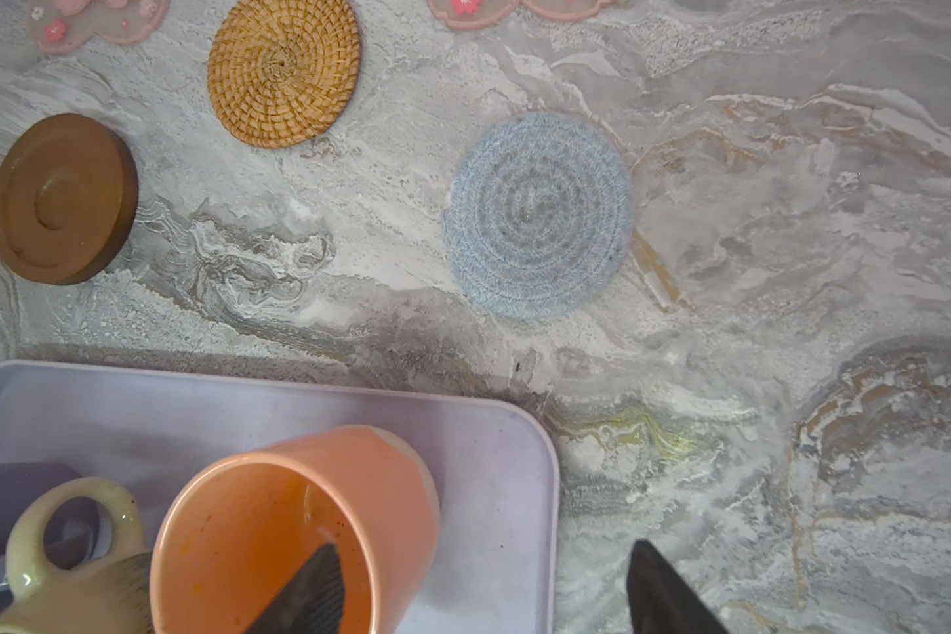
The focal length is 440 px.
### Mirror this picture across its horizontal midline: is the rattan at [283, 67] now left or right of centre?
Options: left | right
left

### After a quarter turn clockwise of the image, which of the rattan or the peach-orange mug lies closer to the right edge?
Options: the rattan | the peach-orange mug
the rattan

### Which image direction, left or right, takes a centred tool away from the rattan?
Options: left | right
right

